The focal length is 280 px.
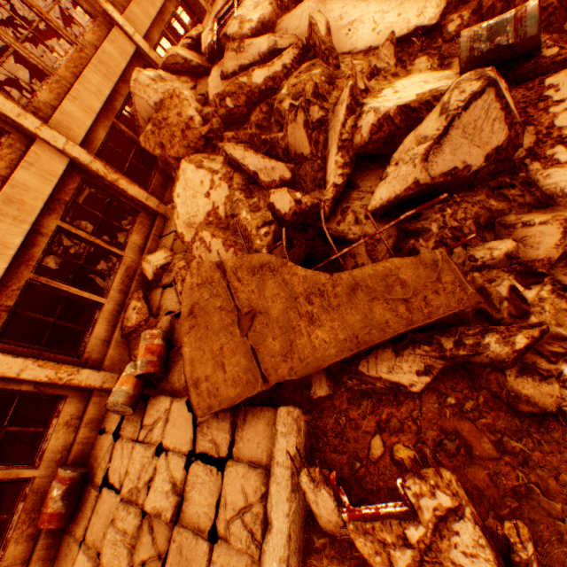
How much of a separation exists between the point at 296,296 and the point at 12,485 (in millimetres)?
9230

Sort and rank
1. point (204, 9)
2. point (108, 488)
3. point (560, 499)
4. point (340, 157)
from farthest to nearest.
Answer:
point (204, 9), point (108, 488), point (340, 157), point (560, 499)

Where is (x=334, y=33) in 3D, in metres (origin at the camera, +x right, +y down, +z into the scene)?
(1.12, -5.52, 6.25)

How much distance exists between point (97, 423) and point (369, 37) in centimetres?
1012

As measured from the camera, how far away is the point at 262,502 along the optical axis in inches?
135

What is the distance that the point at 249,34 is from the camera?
7.01 metres

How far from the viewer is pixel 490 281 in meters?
3.18

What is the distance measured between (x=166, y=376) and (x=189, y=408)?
1265 mm

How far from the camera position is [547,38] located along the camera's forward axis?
374 centimetres

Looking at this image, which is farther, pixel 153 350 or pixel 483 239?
pixel 153 350

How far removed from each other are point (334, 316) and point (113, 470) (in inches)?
219

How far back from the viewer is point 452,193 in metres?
3.58

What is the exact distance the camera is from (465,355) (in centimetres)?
307

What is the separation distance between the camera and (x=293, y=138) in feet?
15.8

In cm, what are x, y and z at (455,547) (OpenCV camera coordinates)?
(130, 198, 213)

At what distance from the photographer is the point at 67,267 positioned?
12969mm

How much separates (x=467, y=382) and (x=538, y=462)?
835 mm

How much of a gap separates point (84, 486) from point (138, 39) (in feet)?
40.6

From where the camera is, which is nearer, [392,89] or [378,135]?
[378,135]

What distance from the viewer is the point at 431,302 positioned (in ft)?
9.01

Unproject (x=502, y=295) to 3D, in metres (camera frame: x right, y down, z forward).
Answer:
(2.40, 0.13, 3.10)

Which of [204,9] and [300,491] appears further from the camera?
[204,9]

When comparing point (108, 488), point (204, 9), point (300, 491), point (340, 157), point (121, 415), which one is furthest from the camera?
point (204, 9)
